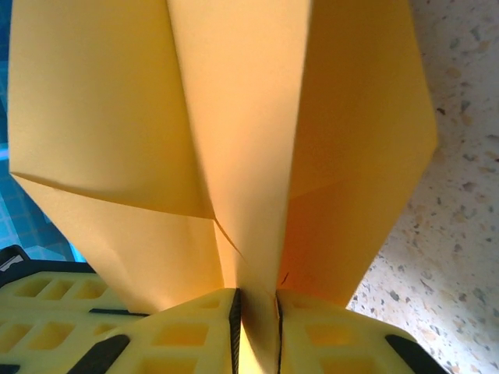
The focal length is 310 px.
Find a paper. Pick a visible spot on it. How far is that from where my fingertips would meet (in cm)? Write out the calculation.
Where the fingertips would meet: at (255, 303), depth ≈ 9.3 cm
Paper: at (250, 153), depth ≈ 6.3 cm
Ahead = object depth − fingertip depth = 6.3 − 9.3 = -3.0 cm
Right of the fingertips ≈ -0.1 cm
Down from the fingertips ≈ -4.2 cm
Total distance = √(ahead² + right² + down²) = √((-3.0)² + (-0.1)² + (-4.2)²) = 5.2 cm
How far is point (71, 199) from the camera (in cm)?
8.2
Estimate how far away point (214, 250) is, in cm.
9.1
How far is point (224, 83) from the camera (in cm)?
6.1
